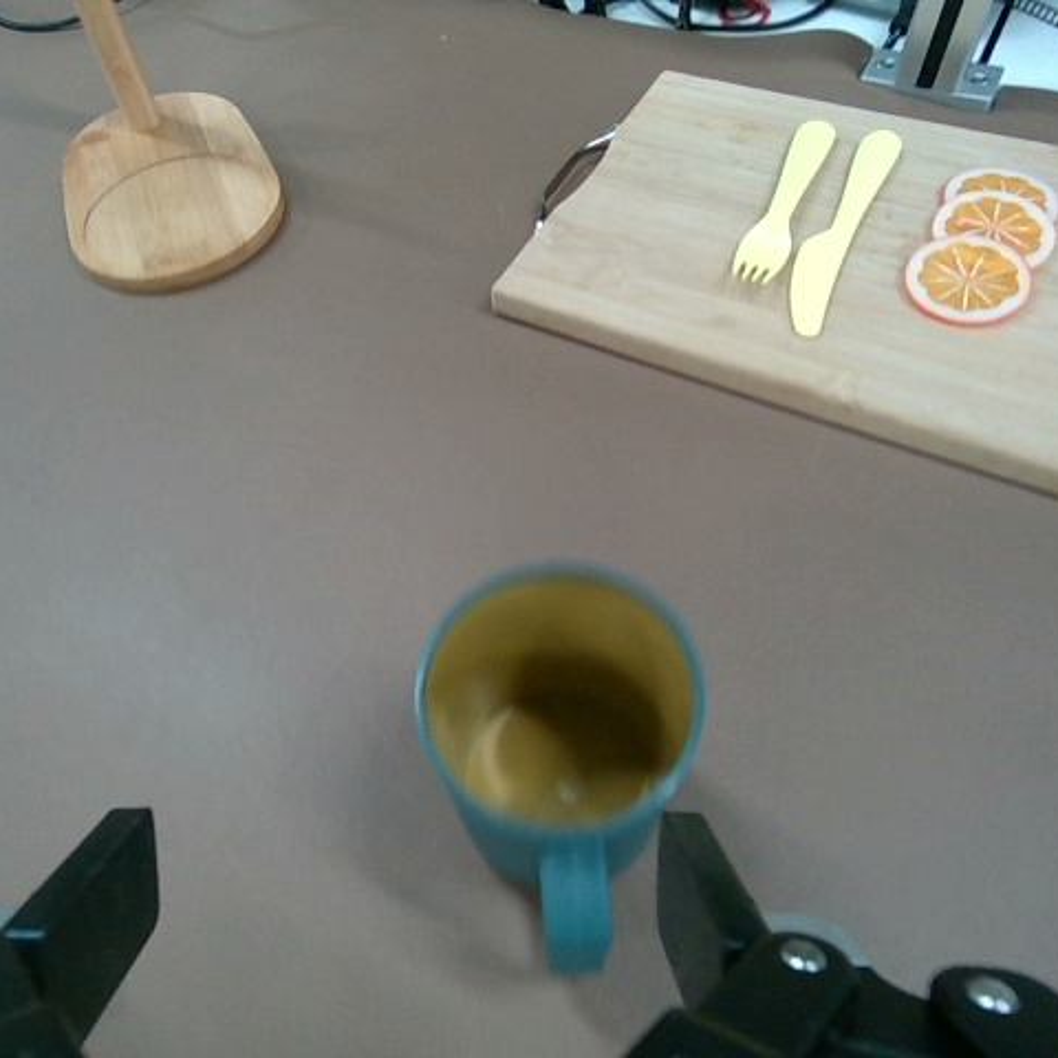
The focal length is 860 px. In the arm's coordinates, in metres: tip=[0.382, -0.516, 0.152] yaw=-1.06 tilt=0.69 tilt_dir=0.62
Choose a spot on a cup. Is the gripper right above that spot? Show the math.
Cup: at (558, 682)
Spot straight below the gripper: (478, 971)
Error right in the image ≈ 0.035 m
Error up in the image ≈ 0.096 m
Image right, in the arm's axes = (cos(yaw), sin(yaw)) = (cos(-1.06), sin(-1.06)) = (0.489, -0.872)
Image up, in the arm's axes = (-sin(yaw), cos(yaw)) = (0.872, 0.489)
Move = error right × image right + error up × image up = 0.035 × (0.489, -0.872) + 0.096 × (0.872, 0.489) = (0.101, 0.016) m
Target = tip + move = (0.382, -0.516) + (0.101, 0.016) = (0.483, -0.500) m
Distance to move = √(0.101² + 0.016²) = 0.102 m
Lined up (within 0.02 m)? 0.102 ≥ 0.02, so no
